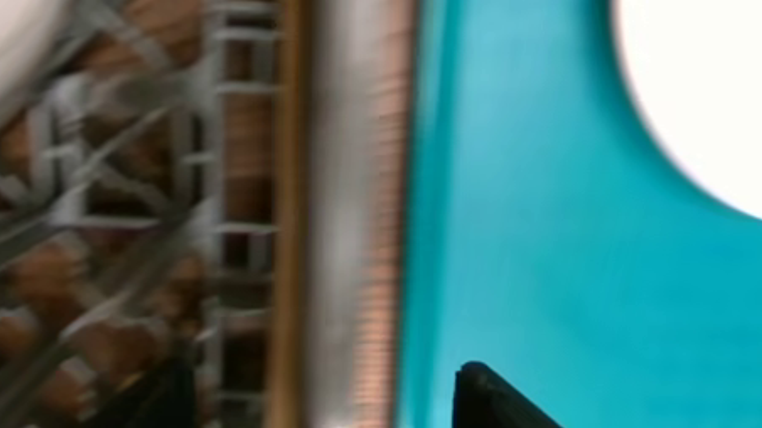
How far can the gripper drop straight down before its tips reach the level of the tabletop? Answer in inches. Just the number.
5

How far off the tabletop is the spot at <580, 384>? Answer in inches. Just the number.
0

